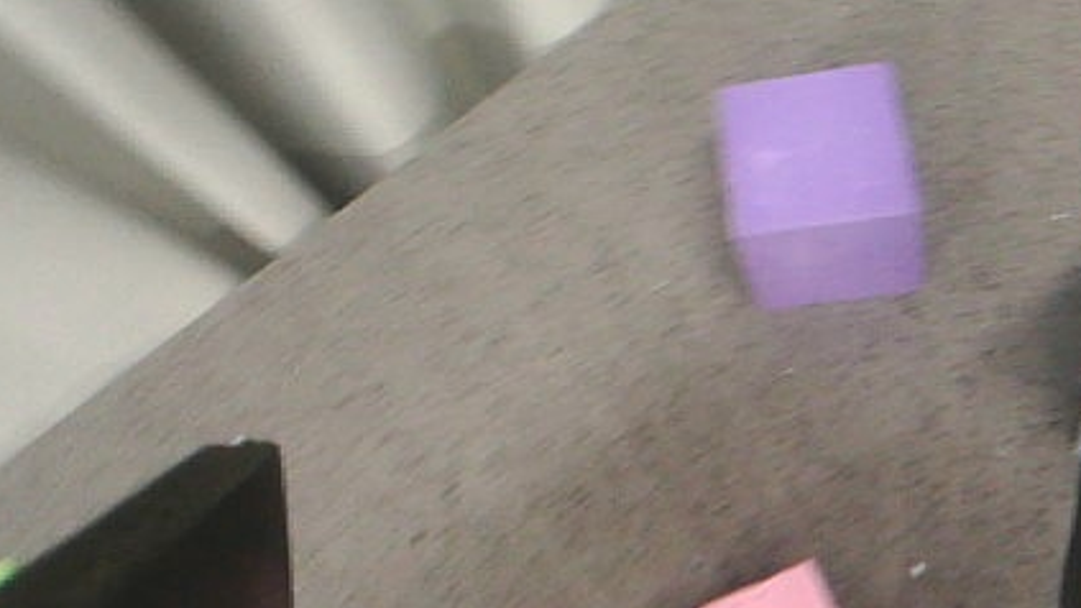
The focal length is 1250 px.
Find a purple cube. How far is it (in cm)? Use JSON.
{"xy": [826, 218], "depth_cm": 39.3}
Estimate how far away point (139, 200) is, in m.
0.462
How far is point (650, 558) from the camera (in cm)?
41.2
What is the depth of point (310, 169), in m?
0.517
